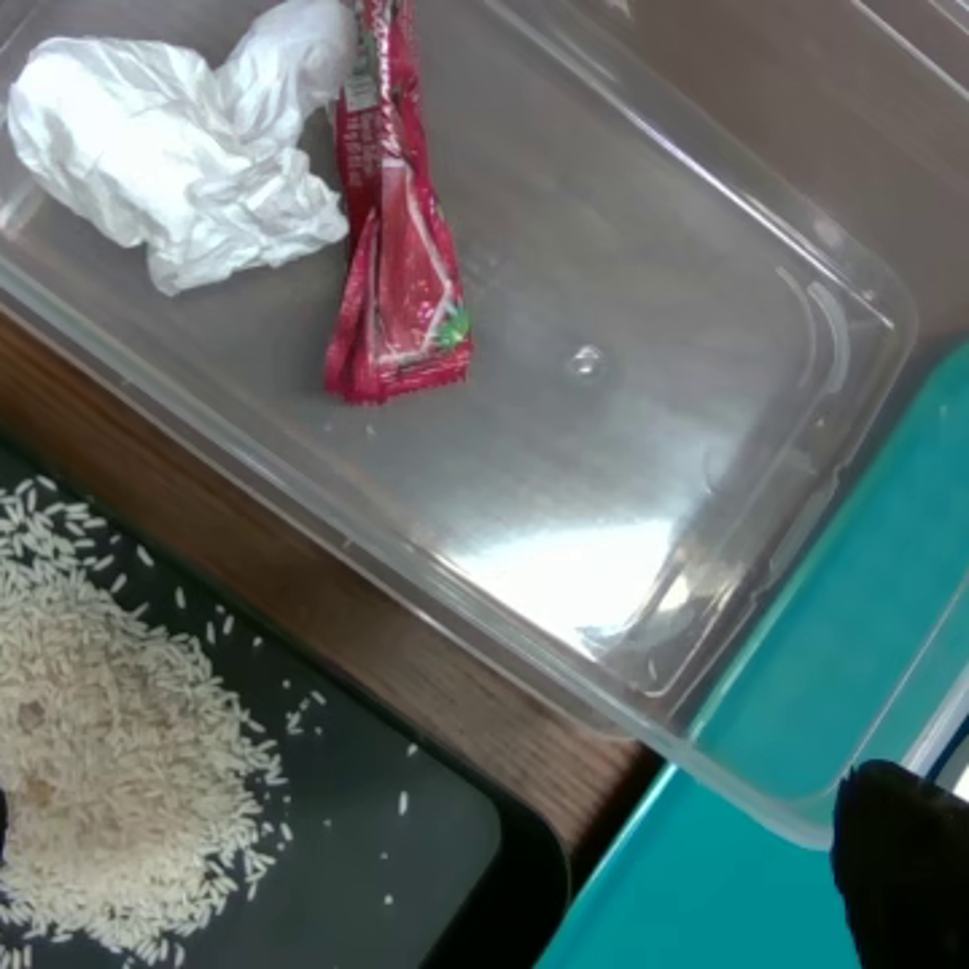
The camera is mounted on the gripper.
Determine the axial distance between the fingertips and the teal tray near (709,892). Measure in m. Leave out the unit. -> 0.130
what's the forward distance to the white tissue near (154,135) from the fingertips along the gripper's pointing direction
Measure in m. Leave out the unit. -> 0.166
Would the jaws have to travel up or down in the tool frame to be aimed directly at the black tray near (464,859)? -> down
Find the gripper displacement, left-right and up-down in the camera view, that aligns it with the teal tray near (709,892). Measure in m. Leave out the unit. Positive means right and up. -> +0.095, -0.176
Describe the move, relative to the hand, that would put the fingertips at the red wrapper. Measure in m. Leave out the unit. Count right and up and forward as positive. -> -0.005, +0.001, +0.170
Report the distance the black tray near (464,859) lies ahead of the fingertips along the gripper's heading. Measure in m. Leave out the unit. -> 0.128
